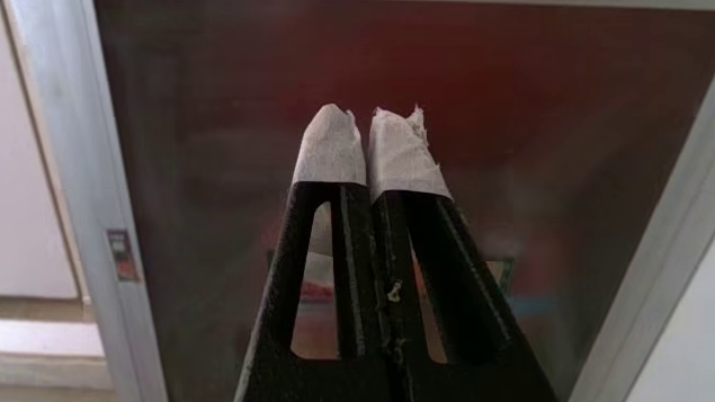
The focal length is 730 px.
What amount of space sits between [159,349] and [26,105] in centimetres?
37.8

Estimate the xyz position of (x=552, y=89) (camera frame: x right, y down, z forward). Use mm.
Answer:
(180, -105, 694)

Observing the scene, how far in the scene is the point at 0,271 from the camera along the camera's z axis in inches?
47.24

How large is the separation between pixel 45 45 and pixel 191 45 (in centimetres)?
13.5

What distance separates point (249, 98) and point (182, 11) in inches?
4.21

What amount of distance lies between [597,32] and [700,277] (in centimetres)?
35.9

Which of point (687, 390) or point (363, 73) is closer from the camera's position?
point (363, 73)

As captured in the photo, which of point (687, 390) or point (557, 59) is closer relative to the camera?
point (557, 59)

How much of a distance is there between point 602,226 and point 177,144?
468mm

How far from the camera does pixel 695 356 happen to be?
2.851 feet

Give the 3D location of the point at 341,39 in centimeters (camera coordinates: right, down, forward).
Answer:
(-1.6, -14.4, 64.8)

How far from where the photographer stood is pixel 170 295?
891 mm

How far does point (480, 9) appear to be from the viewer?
2.068 ft

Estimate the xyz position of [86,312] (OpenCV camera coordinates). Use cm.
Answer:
(-47.8, 19.5, 125.7)

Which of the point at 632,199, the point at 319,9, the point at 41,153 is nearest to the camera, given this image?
the point at 319,9

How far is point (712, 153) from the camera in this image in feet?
2.448

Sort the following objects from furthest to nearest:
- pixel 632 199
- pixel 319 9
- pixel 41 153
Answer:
pixel 41 153 → pixel 632 199 → pixel 319 9

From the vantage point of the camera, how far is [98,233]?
31.63 inches

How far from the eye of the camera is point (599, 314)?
3.056 ft

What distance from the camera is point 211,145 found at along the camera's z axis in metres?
0.728

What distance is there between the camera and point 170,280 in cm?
87.0

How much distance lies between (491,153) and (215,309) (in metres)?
0.397
